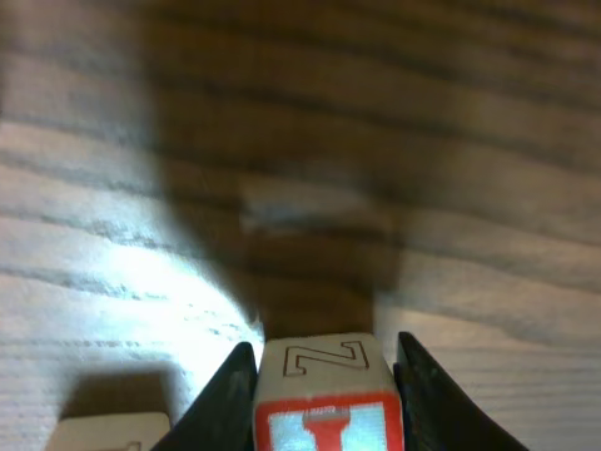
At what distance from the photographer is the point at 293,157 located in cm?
8.9

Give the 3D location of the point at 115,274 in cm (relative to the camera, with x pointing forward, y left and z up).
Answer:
(9.6, 4.3, -1.1)

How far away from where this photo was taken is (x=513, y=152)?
94 millimetres

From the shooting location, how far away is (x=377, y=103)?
0.09m

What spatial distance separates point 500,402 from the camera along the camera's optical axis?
0.13 m

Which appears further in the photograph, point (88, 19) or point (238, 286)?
point (238, 286)

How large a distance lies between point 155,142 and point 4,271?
46mm

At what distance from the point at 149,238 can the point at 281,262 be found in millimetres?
31

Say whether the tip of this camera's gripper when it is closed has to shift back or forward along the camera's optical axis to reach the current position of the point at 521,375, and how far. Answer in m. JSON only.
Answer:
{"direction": "forward", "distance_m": 0.031}

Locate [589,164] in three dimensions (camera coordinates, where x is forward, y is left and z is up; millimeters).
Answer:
(98, -72, 15)

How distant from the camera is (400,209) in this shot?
9.7cm

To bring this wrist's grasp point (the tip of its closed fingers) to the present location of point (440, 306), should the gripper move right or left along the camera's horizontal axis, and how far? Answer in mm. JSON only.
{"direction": "right", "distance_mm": 35}

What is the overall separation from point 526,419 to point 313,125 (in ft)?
0.41

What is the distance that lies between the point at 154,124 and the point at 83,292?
4.4 cm

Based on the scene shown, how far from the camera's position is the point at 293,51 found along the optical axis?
8.0cm

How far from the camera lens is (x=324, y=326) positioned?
0.11 metres

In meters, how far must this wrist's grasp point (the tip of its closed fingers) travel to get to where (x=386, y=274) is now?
0.03

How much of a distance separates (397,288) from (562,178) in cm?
5.0

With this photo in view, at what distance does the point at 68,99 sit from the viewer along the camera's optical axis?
0.260ft

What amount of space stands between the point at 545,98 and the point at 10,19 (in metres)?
0.11

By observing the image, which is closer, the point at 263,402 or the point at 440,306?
the point at 263,402

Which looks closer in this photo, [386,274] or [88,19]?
[88,19]

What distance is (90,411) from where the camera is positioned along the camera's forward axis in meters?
0.11

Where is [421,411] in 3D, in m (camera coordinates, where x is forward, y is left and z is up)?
(0.071, -0.022, -0.033)

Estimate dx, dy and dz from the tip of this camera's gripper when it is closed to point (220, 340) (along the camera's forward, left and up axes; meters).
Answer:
(0.012, 0.024, 0.004)
